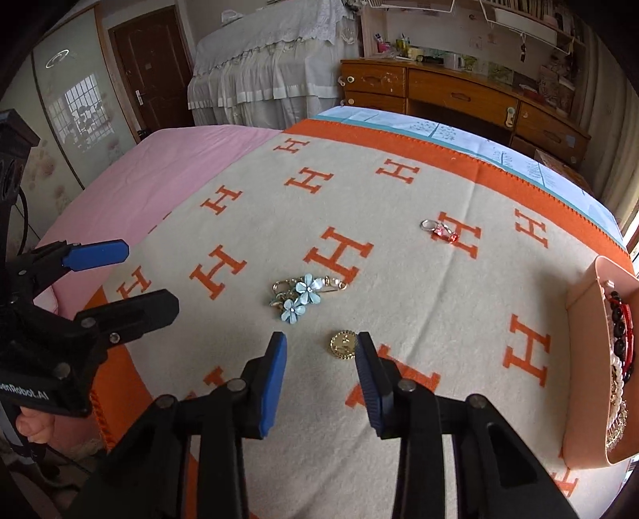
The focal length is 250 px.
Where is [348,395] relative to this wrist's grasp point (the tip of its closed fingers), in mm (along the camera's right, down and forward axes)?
(16, 36, 4)

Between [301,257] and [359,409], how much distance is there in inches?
4.92

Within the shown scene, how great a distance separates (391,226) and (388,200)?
39mm

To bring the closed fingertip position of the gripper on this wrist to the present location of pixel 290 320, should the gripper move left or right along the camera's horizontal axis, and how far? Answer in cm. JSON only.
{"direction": "left", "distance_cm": 2.2}

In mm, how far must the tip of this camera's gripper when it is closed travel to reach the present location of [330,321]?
36

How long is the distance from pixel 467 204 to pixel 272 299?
0.716 feet

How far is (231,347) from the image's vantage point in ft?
0.53

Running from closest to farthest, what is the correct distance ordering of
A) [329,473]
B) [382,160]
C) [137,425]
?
[137,425] < [329,473] < [382,160]

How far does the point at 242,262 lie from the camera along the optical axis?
207mm

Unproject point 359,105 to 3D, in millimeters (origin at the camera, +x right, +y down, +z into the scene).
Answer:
(197, -858, 1009)

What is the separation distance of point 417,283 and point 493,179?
0.22 metres

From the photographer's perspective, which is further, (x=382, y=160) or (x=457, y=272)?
(x=382, y=160)

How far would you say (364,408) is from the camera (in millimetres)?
127

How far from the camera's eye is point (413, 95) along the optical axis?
807 mm

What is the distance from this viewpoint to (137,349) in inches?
6.54

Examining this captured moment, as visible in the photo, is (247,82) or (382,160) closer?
(382,160)

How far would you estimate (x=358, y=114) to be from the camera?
41.2cm

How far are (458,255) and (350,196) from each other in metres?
0.12

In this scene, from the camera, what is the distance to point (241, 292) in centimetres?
18.8

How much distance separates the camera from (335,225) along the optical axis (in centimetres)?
21.9

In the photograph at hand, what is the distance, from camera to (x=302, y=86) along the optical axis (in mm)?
992

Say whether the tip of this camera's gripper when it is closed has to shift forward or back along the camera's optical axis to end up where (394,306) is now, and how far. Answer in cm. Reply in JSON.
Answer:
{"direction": "forward", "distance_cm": 3.5}

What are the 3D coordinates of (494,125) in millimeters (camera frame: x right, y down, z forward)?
(731, -631, 684)

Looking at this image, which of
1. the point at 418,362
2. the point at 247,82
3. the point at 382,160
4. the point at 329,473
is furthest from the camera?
the point at 247,82

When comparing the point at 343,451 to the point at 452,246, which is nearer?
the point at 343,451

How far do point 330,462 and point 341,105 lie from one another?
1.37m

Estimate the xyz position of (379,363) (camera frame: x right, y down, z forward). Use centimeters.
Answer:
(2.4, 3.5, 9.2)
